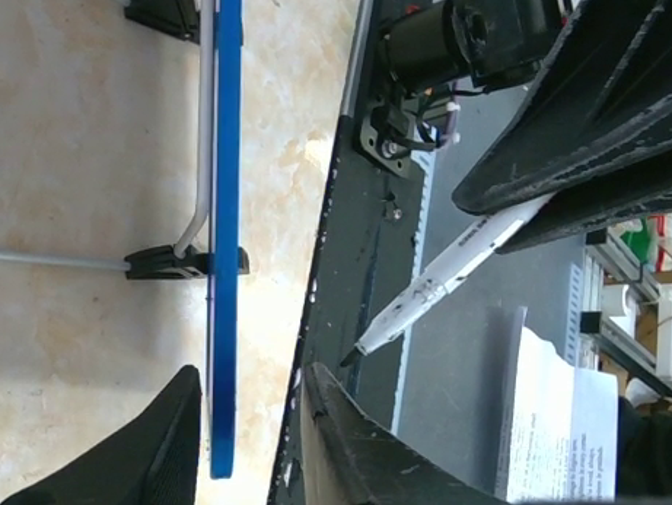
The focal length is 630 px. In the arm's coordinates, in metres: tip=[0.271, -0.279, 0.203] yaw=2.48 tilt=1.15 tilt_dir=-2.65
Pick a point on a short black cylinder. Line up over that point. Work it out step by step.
Short black cylinder: at (429, 63)
Going straight down, the gripper lands at: (225, 379)
Offset right in the picture ≈ 0.312 m
Offset up in the picture ≈ 0.242 m
Picture right, in the arm's axes = (cos(yaw), sin(yaw)) = (cos(2.48), sin(2.48)) = (-0.789, 0.614)
Picture up, in the arm's axes = (-sin(yaw), cos(yaw)) = (-0.614, -0.789)
Move = offset right × picture right + offset up × picture up = 0.312 × (-0.789, 0.614) + 0.242 × (-0.614, -0.789) = (-0.395, 0.001) m
New position = tip + move = (0.271, -0.279) + (-0.395, 0.001) = (-0.124, -0.278) m
Length of the move = √((-0.395)² + 0.001²) = 0.395 m
Lined up before moving (within 0.02 m)? 0.395 ≥ 0.02, so no
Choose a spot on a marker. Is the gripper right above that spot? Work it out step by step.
Marker: at (493, 231)
Going straight down, the gripper lands at: (225, 379)
Offset right in the picture ≈ 0.061 m
Offset up in the picture ≈ 0.040 m
Picture right, in the arm's axes = (cos(yaw), sin(yaw)) = (cos(2.48), sin(2.48)) = (-0.789, 0.614)
Picture up, in the arm's axes = (-sin(yaw), cos(yaw)) = (-0.614, -0.789)
Move = offset right × picture right + offset up × picture up = 0.061 × (-0.789, 0.614) + 0.040 × (-0.614, -0.789) = (-0.073, 0.006) m
New position = tip + move = (0.271, -0.279) + (-0.073, 0.006) = (0.198, -0.273) m
Length of the move = √((-0.073)² + 0.006²) = 0.073 m
Lined up (within 0.02 m)? 0.073 ≥ 0.02, so no
